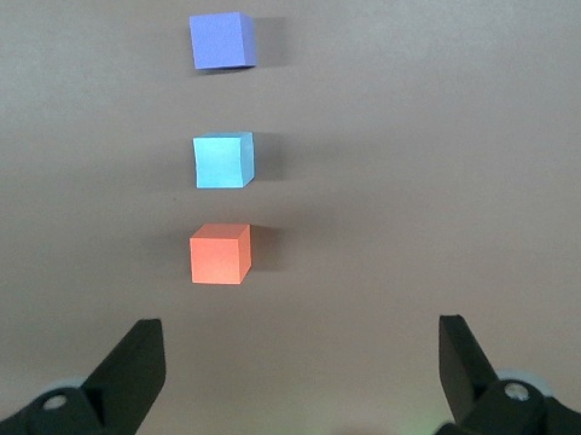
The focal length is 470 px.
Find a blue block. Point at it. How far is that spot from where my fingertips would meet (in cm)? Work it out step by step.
Where the fingertips would meet: at (302, 324), depth: about 16.4 cm
Blue block: at (224, 152), depth: about 55.1 cm
Forward = object depth - fingertip depth = 55.1 - 16.4 = 38.7 cm
Right of the fingertips: about -11.7 cm
Down from the fingertips: about -6.1 cm
Total distance = sqrt(forward^2 + right^2 + down^2) = sqrt(38.7^2 + (-11.7)^2 + (-6.1)^2) = 40.9 cm
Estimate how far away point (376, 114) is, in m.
0.595
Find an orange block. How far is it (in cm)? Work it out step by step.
Position in the image: (221, 248)
Edge pixels: (220, 224), (220, 283)
Span in pixels = 283 - 224 = 59 px
Real span: about 7.6 cm
Distance = focal length * real span / span in pixels = 470 * 7.6 / 59 = 60.5 cm
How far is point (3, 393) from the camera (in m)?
0.709
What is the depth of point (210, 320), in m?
0.663
